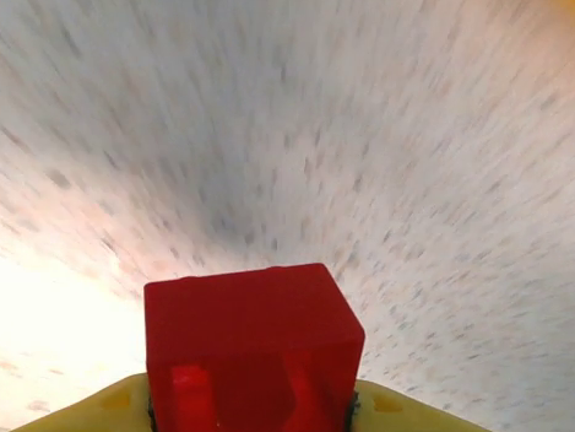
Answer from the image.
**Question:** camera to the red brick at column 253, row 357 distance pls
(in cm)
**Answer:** 7.0

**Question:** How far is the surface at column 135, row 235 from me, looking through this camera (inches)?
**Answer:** 5.7

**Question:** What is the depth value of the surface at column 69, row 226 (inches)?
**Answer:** 5.3

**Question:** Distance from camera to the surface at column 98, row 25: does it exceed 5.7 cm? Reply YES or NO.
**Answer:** YES.

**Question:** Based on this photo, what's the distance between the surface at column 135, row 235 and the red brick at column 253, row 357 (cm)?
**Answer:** 8.7

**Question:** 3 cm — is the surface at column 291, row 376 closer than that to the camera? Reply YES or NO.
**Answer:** NO.

